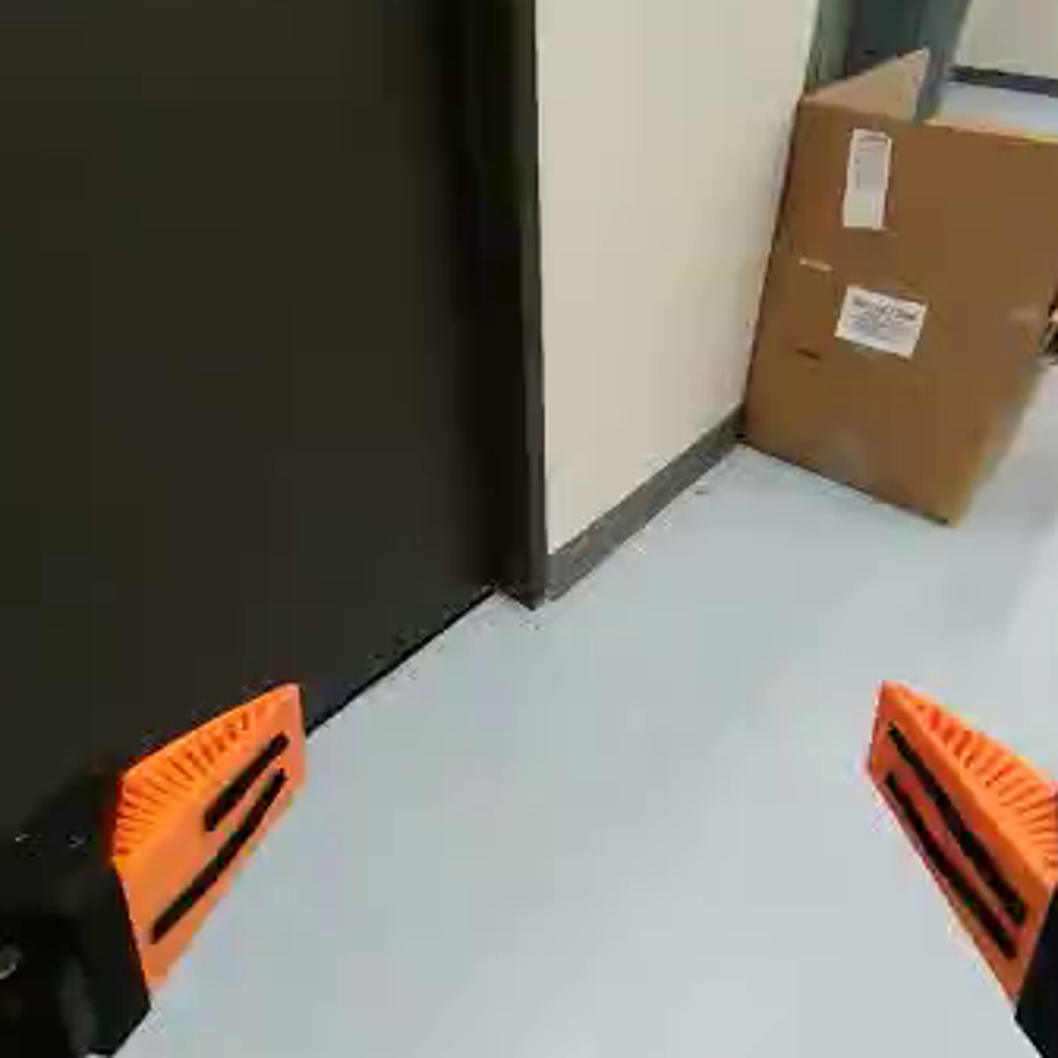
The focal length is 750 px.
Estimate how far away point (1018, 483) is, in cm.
158.9
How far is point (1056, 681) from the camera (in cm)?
118.0
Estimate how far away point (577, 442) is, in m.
1.200
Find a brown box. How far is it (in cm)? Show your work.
Location: (946, 253)
Edge pixels: (868, 489), (1008, 131)
Size in pixels = √((1008 - 868)² + (489 - 131)²) = 384 px
True size ≈ 66.7 cm
Distance = focal length × true size / size in pixels = 750 × 66.7 / 384 = 130.3 cm
